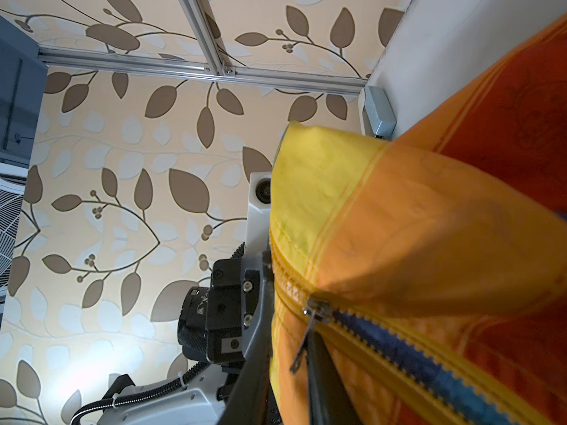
Seen from the camera, point (137, 78) lies at a depth of 73.3 cm.
The camera sees point (248, 12) at a depth of 51.9 cm.
Point (172, 234) and point (137, 78) sit about 44.8 cm from each other.
Seen from the camera, point (213, 28) lies at a depth of 57.3 cm.
The range from the camera to point (200, 201) is 71.1 cm.
Point (172, 234) lies at roughly 71.0 cm from the camera.
Measured from the camera, point (14, 165) is 171.4 cm away.
